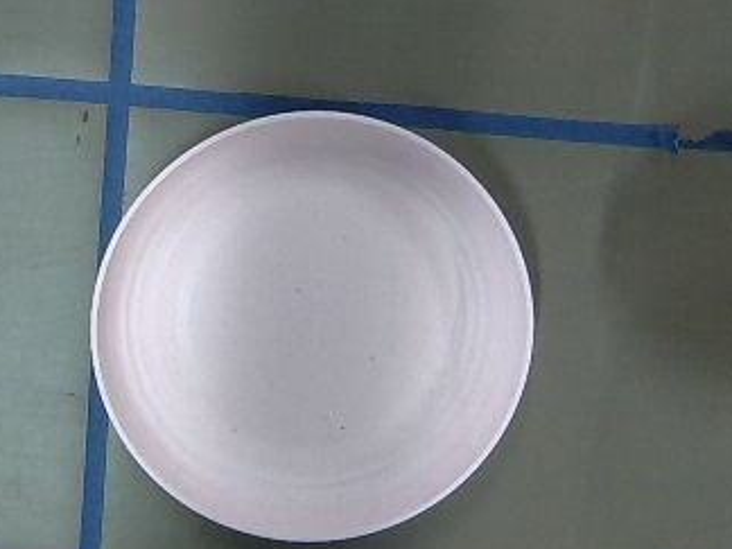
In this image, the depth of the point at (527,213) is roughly 50 cm.
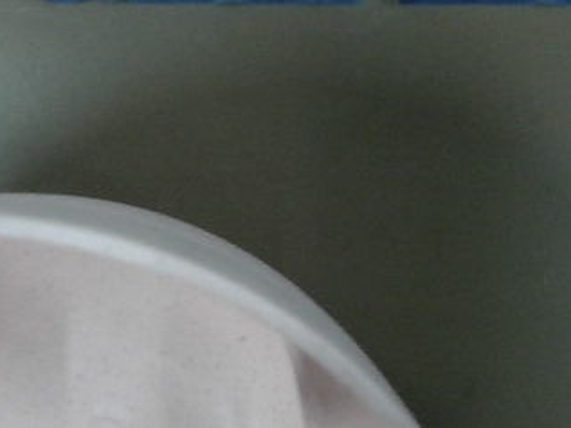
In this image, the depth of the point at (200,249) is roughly 11 cm.
